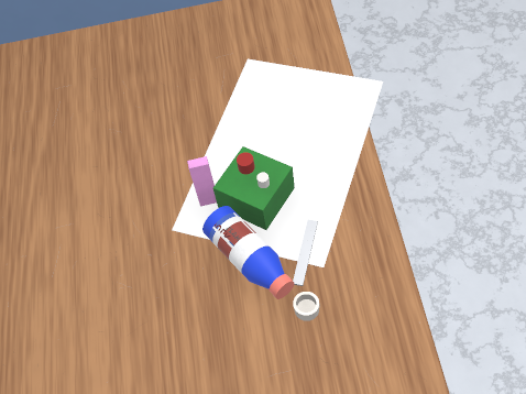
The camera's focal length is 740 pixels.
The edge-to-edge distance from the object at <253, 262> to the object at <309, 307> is 0.012 metres.
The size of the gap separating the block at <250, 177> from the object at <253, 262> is 0.005 metres.
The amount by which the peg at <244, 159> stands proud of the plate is 0.019 metres.
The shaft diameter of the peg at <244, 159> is 0.023 metres.
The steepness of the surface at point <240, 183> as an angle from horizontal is 0 deg.
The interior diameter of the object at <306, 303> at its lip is 0.025 metres.
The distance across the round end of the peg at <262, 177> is 0.016 metres.
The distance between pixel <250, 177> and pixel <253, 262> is 0.126 metres.
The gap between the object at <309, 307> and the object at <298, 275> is 0.017 metres.
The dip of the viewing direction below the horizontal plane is 56 deg.
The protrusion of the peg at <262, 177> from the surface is 0.015 metres.
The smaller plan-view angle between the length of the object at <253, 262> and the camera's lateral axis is 50 deg.
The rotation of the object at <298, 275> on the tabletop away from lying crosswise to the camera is 77 deg.
